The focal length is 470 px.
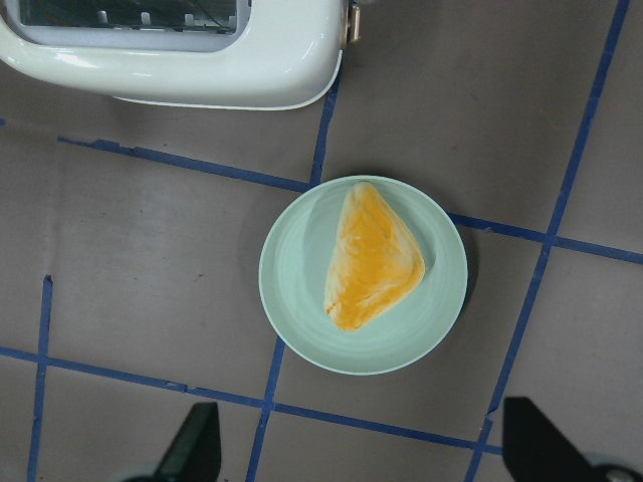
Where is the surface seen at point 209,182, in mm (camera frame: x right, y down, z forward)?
(-111, -57, 454)

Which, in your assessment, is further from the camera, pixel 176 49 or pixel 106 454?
pixel 106 454

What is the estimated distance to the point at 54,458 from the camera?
52.6 centimetres

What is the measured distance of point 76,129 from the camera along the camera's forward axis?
0.446 meters

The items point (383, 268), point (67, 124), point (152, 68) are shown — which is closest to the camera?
point (152, 68)

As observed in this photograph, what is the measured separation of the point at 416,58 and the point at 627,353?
371mm

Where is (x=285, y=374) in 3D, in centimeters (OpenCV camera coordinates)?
(-4.0, 14.1, 49.7)

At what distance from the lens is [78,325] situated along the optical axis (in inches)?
19.31

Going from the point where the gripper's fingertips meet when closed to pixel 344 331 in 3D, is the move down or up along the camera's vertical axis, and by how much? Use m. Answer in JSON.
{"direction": "down", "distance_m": 0.035}

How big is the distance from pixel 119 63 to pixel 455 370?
0.415 m

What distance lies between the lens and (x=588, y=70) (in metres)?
0.424

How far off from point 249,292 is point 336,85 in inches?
8.65

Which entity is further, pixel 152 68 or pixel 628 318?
pixel 628 318

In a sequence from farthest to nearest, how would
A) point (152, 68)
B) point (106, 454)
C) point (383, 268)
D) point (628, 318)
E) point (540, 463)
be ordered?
point (106, 454), point (628, 318), point (383, 268), point (152, 68), point (540, 463)

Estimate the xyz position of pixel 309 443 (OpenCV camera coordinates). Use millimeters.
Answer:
(-15, 223, 515)

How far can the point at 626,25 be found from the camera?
16.34 inches

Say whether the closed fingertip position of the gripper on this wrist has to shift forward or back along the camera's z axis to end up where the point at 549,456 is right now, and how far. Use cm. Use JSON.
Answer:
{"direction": "back", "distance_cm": 4.5}

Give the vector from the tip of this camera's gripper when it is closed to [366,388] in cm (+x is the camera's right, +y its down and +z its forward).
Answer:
(3.4, 9.9, 33.8)

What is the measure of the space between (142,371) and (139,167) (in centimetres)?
21.7

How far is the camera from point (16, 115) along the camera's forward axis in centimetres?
44.5

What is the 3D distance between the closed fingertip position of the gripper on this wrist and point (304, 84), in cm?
21.6

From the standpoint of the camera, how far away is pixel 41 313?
19.22 inches

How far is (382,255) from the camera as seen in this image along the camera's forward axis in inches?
16.34

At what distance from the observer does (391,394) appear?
19.66 inches

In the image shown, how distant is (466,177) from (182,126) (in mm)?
275

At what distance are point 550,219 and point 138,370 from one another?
17.74 inches

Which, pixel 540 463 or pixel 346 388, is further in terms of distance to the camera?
pixel 346 388
